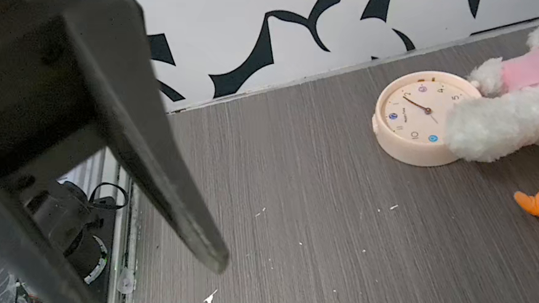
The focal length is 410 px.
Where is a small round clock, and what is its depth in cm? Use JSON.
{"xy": [415, 103], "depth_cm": 53.5}
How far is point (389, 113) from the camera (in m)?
0.54
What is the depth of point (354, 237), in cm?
49.1
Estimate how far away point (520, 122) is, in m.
0.42
